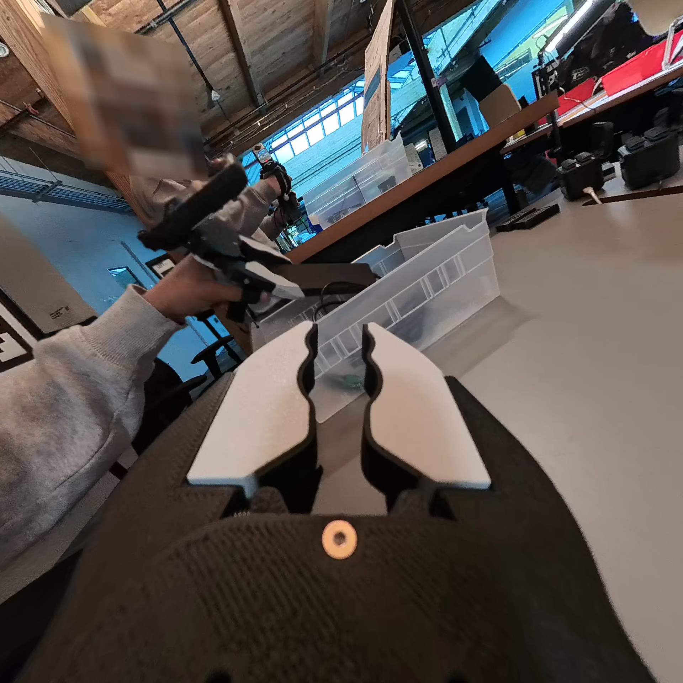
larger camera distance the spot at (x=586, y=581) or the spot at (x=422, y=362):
spot at (x=422, y=362)
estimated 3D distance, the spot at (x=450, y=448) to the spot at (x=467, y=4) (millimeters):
7852
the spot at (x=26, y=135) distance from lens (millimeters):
2913
